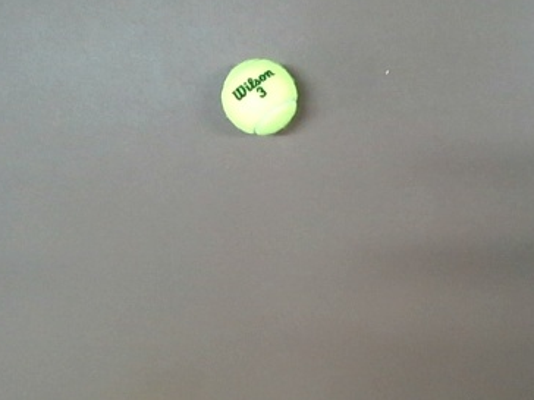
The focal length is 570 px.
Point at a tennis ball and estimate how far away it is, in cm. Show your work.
Position in the image: (257, 95)
Endpoints: (222, 96), (297, 96)
Apparent size = 297 - 222 = 75 px
Actual size ≈ 6.7 cm
Depth = focal length * actual size / apparent size = 570 * 6.7 / 75 = 50.9 cm
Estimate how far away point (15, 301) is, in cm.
60.5
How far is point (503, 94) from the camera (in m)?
0.556
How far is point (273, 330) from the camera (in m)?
0.610
